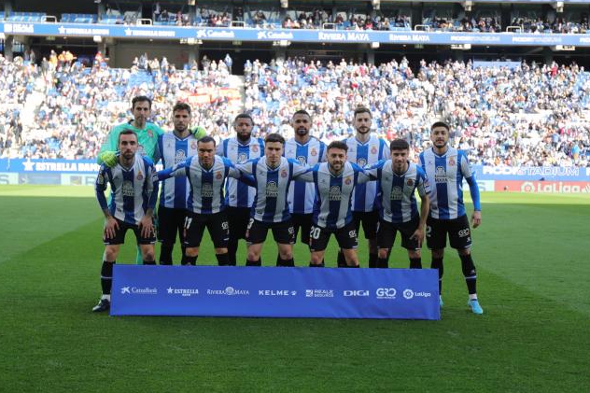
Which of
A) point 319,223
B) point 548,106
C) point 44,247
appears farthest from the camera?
point 548,106

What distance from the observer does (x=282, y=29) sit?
41.5 m

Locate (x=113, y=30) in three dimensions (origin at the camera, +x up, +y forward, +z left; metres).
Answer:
(9.43, 40.38, 10.30)

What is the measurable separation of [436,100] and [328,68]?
6.64 m

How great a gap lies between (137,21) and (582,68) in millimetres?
26650

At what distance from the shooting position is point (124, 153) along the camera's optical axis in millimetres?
6774

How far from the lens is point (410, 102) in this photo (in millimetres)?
38425

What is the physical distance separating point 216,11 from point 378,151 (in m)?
37.2

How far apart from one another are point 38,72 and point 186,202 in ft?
114

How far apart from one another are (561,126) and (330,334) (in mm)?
33816

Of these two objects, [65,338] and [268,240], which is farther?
[268,240]

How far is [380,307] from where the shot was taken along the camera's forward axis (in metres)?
6.72

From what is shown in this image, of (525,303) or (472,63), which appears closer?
(525,303)

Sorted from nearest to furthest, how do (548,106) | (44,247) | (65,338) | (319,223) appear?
(65,338) → (319,223) → (44,247) → (548,106)

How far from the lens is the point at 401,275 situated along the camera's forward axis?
6.72 m

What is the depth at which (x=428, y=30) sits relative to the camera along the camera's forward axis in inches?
1703

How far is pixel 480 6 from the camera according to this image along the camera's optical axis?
147 ft

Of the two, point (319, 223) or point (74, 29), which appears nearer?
point (319, 223)

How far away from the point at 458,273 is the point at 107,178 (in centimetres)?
495

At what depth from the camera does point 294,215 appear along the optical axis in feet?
26.1

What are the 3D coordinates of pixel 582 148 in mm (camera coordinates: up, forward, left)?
(2327, 34715, -14077)

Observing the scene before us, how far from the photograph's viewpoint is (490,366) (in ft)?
17.0

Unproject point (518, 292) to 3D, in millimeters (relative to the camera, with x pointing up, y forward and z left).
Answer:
(-1112, 8211, -2585)
